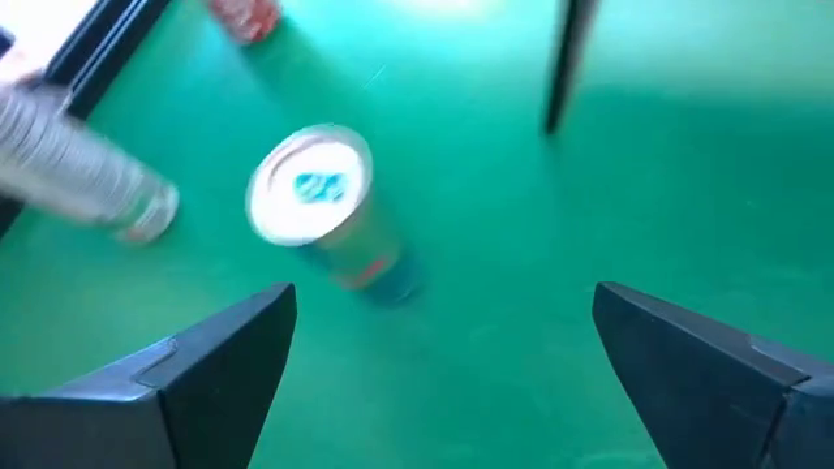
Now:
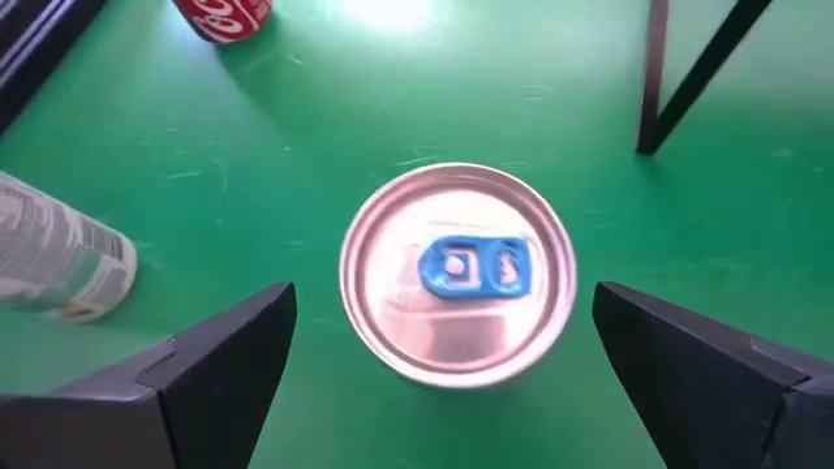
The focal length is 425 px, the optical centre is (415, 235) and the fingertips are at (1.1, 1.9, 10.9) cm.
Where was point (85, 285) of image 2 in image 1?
[140, 217]
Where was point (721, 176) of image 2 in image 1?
[607, 151]
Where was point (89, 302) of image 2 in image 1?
[143, 229]
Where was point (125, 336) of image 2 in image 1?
[167, 264]
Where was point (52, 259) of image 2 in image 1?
[120, 196]
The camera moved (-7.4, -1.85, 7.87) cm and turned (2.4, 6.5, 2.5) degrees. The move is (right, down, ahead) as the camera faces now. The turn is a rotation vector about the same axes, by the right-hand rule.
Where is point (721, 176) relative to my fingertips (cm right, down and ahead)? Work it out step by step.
Same point in image 1: (607, 151)
Lens distortion: small
Corrected for the turn = (607, 151) rotated by (-2.4, -6.5, -2.5) degrees = (547, 166)
Parallax in x = 547 - 721 = -174 px
Pixels from centre = 547 - 415 = 132 px
Depth = (focal length · move right - pixels from centre · move ahead) / parallax = (425 · (-7.4) - 132 · 7.87) / (-174) = (-3145 - 1038.84) / (-174) = -4183.84 / (-174) = 24.0 cm
Right of the camera ≈ 17.5 cm
Down from the camera ≈ -3.4 cm
From the fingertips = (right, down, depth) - fingertips = (17.5, -3.4, 24.0) - (1.1, 1.9, 10.9) = (16.4, -5.3, 13.1) cm
Would the fingertips close on that exact spot? no
